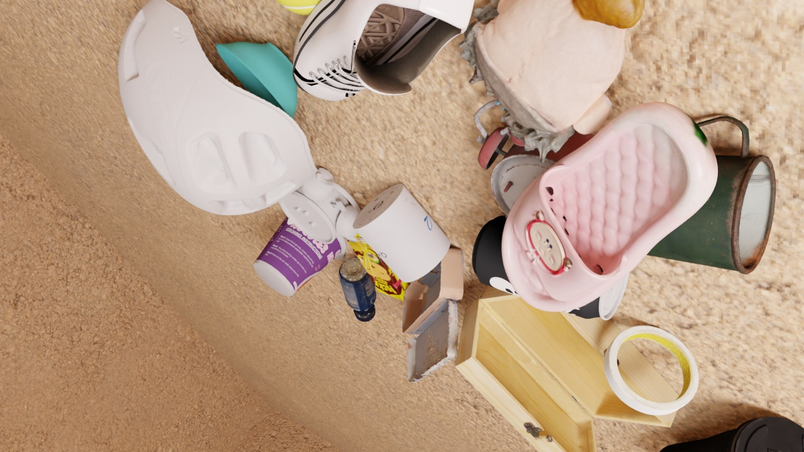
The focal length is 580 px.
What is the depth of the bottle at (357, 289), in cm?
102.1
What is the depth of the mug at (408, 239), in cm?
75.6
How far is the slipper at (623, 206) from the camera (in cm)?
43.3
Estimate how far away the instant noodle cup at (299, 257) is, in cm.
97.5
